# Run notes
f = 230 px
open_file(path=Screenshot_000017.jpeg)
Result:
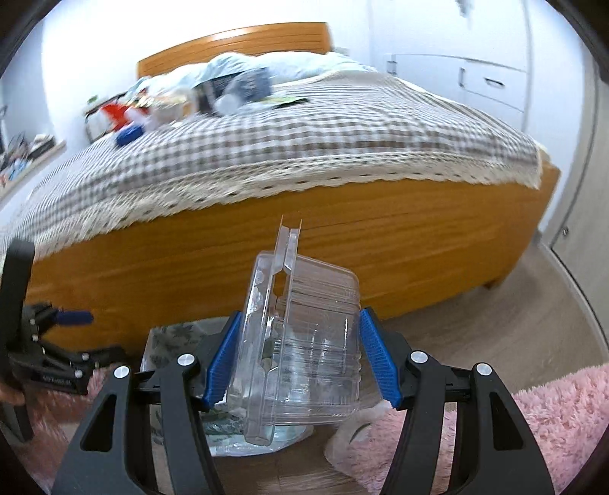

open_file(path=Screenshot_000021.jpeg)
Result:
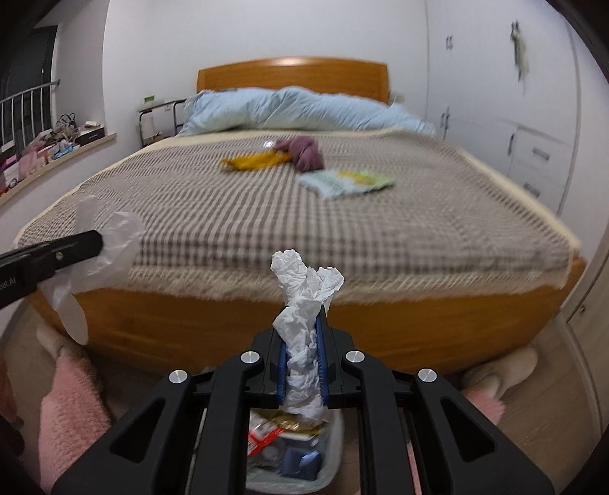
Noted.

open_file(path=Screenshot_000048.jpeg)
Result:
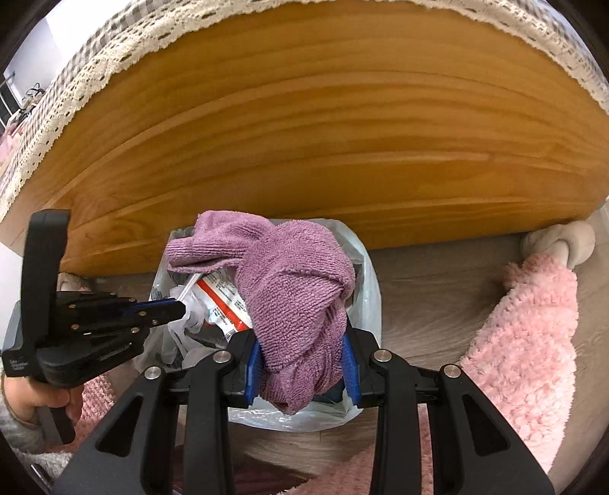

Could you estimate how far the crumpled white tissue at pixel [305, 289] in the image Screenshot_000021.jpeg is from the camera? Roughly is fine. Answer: About 5 inches.
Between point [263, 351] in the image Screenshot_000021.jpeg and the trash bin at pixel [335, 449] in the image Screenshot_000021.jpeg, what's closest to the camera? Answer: Point [263, 351] in the image Screenshot_000021.jpeg is the nearer one.
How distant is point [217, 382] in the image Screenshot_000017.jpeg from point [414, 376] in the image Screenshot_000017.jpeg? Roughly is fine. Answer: Approximately 3 inches.
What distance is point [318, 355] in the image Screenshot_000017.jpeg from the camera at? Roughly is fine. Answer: Close to 4 inches.
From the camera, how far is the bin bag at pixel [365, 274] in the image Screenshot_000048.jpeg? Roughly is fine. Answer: Somewhere near 8 inches.
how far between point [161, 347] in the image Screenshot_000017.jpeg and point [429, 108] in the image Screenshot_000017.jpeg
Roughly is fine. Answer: ~24 inches
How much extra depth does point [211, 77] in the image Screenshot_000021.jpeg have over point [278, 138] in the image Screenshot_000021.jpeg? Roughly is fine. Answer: Something like 31 inches.
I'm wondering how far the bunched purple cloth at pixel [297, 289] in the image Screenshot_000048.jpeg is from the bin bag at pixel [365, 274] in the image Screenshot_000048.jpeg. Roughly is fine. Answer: About 5 inches.
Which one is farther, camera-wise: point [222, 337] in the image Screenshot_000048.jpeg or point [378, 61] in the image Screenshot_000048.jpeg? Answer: I think point [222, 337] in the image Screenshot_000048.jpeg.
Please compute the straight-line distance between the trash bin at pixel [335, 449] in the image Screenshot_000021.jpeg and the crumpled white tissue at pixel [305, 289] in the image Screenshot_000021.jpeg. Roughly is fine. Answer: Best guess: 13 inches.
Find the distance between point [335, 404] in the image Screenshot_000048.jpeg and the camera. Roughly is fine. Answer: Depth: 7 inches.
